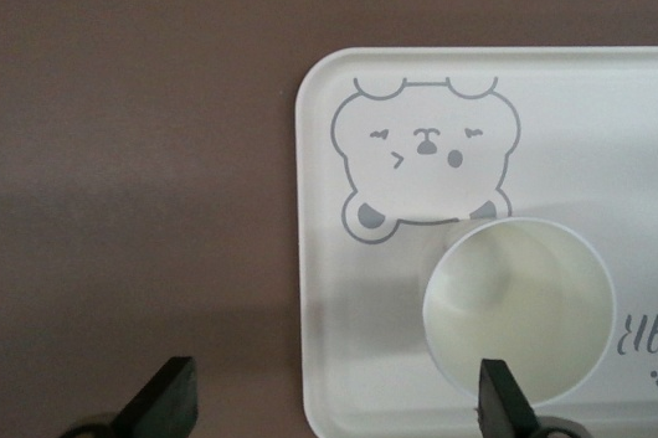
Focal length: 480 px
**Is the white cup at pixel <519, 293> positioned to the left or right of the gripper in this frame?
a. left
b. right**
b

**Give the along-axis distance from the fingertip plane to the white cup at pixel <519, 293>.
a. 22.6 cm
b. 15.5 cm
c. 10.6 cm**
c

